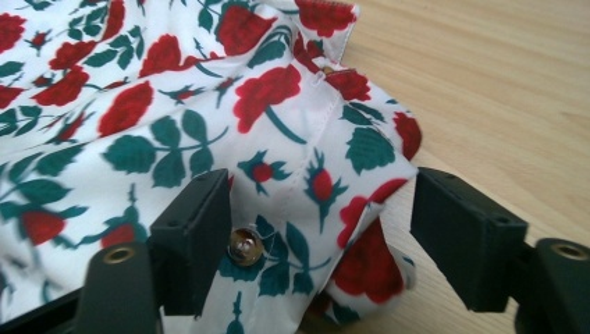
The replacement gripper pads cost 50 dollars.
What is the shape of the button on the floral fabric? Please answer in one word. Round
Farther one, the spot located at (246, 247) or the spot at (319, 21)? spot at (319, 21)
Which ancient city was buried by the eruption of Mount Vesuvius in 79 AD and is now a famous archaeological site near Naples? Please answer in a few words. Pompeii
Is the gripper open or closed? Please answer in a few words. The gripper is open.
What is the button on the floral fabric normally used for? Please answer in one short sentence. It is used to fasten a garment.
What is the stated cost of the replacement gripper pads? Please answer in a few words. 50 dollars
